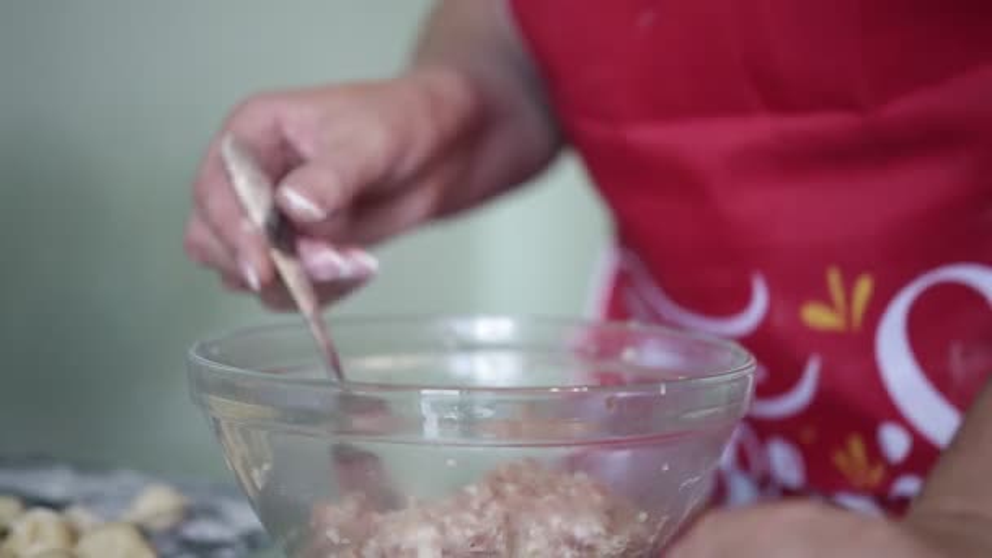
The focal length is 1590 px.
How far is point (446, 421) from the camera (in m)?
0.556
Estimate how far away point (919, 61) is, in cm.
73.9
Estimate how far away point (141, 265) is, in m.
1.025
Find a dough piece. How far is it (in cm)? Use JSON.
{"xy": [157, 508], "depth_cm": 70.2}
